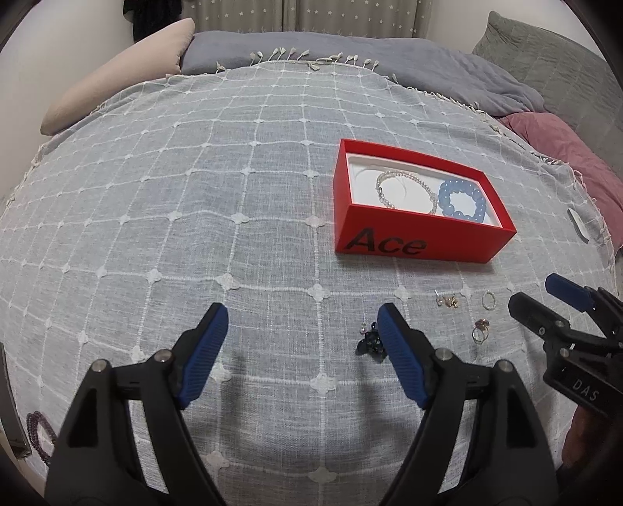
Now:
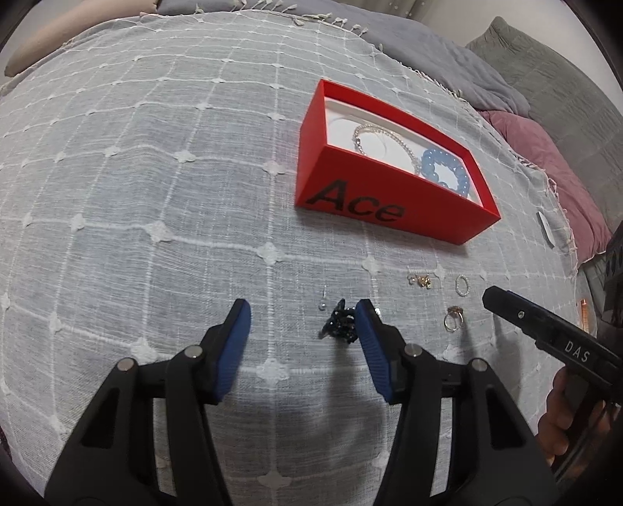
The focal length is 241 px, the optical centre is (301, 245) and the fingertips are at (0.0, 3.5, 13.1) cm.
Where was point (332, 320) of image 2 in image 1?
[370, 340]
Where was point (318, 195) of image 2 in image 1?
[352, 242]
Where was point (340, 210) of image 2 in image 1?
[373, 250]
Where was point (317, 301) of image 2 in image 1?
[358, 327]
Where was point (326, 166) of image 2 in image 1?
[354, 220]
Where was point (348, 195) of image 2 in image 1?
[377, 238]
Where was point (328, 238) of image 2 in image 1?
[364, 275]
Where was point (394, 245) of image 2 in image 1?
[422, 274]
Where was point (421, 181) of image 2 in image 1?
[436, 218]
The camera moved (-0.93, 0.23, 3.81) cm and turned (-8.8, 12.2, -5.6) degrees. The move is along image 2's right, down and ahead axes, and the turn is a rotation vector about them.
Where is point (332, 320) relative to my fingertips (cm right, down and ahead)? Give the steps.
In image 1: (370, 340)
Lens distortion: too large to triangulate
Estimated depth ~ 13.2 cm
Right of the camera ~ 1.8 cm
Down from the camera ~ 4.3 cm
From the fingertips = (right, down, depth) - fingertips = (1.8, 4.3, 13.2) - (0.0, 3.5, 13.1) = (1.8, 0.8, 0.1) cm
If I closed now, would that point be between the fingertips? yes
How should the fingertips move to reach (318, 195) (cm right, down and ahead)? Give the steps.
In image 1: (352, 242)
Lens distortion: too large to triangulate
Estimated depth ~ 15.5 cm
Right of the camera = (x - centre x) * depth / focal length = (318 - 301) * 15.5 / 241 = 1.1 cm
Down from the camera = (y - centre y) * depth / focal length = (195 - 245) * 15.5 / 241 = -3.2 cm
From the fingertips = (right, down, depth) - fingertips = (1.1, -3.2, 15.5) - (0.0, 3.5, 13.1) = (1.1, -6.7, 2.4) cm
If I closed now, would that point be between the fingertips? no
